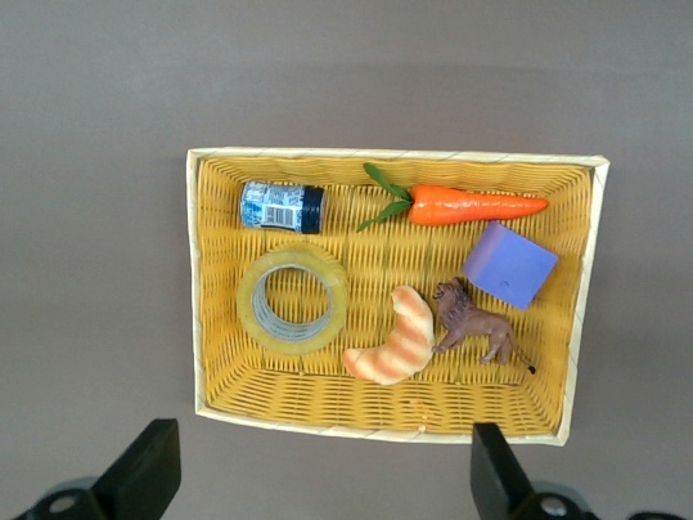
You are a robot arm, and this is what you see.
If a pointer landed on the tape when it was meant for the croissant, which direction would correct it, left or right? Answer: right
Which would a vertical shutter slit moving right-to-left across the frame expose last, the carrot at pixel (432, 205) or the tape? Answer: the tape
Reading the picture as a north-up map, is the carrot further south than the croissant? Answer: no
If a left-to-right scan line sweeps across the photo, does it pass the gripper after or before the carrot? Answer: before
